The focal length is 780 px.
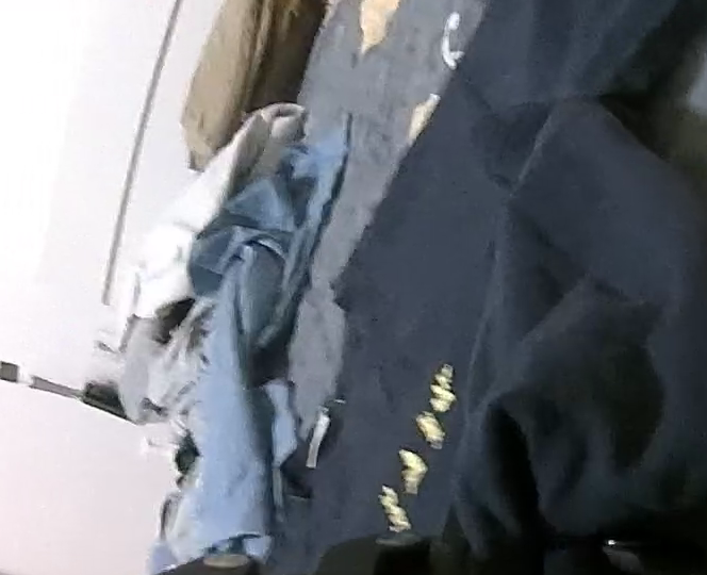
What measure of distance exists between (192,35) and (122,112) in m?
0.243

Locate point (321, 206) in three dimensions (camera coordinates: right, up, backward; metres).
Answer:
(-0.034, 0.081, -0.797)

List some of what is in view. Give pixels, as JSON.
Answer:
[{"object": "shirt", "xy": [605, 295]}]

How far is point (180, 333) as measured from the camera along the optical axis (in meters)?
1.066

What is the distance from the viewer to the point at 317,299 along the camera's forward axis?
0.715m

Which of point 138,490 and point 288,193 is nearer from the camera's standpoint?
point 288,193

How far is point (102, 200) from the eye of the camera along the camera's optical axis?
1876mm

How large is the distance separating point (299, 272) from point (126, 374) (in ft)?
1.885

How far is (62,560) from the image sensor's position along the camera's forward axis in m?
2.415

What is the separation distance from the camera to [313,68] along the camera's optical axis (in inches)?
50.57

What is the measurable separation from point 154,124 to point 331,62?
0.809 meters

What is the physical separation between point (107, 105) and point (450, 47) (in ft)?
4.788

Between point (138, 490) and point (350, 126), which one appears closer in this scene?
point (350, 126)

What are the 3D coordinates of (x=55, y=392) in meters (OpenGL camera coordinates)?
(-0.866, -0.287, -2.162)

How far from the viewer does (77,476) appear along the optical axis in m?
2.289

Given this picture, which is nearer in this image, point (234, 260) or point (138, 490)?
point (234, 260)

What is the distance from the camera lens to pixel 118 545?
94.89 inches

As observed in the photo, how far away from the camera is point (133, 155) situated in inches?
72.02
